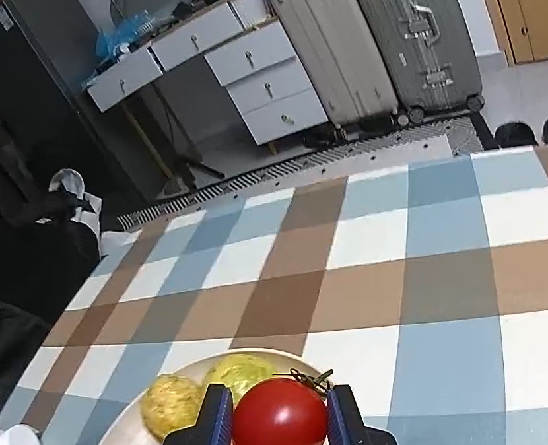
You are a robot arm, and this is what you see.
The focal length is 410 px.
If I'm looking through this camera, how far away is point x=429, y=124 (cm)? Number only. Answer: 153.6
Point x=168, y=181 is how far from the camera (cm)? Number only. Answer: 224.1
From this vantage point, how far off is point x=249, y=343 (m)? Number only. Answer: 0.293
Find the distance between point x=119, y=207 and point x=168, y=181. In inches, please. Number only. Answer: 12.2
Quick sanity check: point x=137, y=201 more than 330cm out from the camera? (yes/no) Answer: No
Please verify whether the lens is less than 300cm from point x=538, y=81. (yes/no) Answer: Yes
